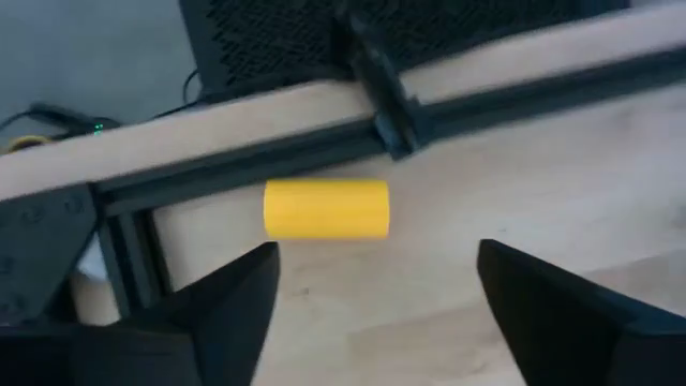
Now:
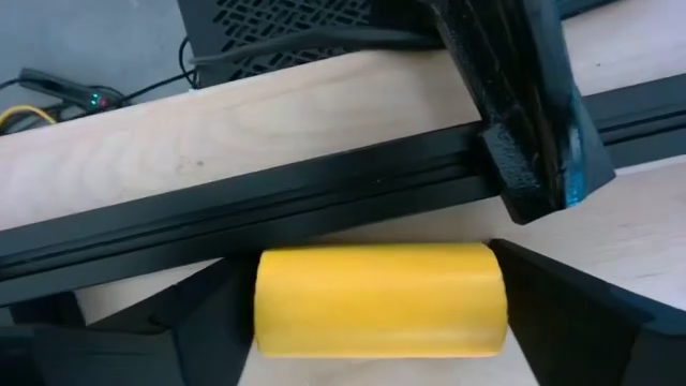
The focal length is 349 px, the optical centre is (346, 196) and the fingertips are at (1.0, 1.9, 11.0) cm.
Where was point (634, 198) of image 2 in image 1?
[462, 156]
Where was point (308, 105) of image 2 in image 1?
[288, 110]
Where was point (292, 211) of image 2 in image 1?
[281, 161]
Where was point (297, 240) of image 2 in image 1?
[283, 175]
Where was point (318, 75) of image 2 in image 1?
[294, 95]
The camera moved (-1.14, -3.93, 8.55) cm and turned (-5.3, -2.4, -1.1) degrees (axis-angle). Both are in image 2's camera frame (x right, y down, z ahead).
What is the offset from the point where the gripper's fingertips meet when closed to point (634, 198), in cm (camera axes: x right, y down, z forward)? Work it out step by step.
Match in image 1: (462, 156)
Lens distortion: small
Without the rotation = (462, 156) rotated by (5.3, 2.4, 1.1) degrees = (481, 124)
Disparity in x = 481 - 634 = -153 px
Pixels from centre = 481 - 346 = 135 px
Depth = (focal length * move right - pixels from centre * move ahead) / disparity = (349 * (-1.14) - 135 * 8.55) / (-153) = (-397.86 - 1154.25) / (-153) = -1552.11 / (-153) = 10.1 cm
Right of the camera ~ 8.5 cm
Down from the camera ~ 0.1 cm
Offset = (right, down, depth) - fingertips = (8.5, 0.1, 10.1) - (1.0, 1.9, 11.0) = (7.5, -1.8, -0.9) cm
Between the fingers? no
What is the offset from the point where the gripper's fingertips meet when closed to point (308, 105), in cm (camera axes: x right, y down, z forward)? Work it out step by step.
Match in image 1: (288, 110)
Lens distortion: small
Without the rotation = (288, 110) rotated by (5.3, 2.4, 1.1) degrees = (304, 74)
Disparity in y = 74 - 105 = -31 px
Pixels from centre = 74 - 196 = -122 px
Depth = (focal length * move down - pixels from centre * move ahead) / disparity = (349 * (-3.93) - (-122) * 8.55) / (-31) = (-1371.57 - (-1043.1)) / (-31) = -328.47 / (-31) = 10.6 cm
Right of the camera = (x - centre x) * depth / focal length = (308 - 346) * 10.6 / 349 = -1.2 cm
Down from the camera = (y - centre y) * depth / focal length = (105 - 196) * 10.6 / 349 = -2.8 cm
Offset = (right, down, depth) - fingertips = (-1.2, -2.8, 10.6) - (1.0, 1.9, 11.0) = (-2.2, -4.7, -0.4) cm
Between the fingers? no
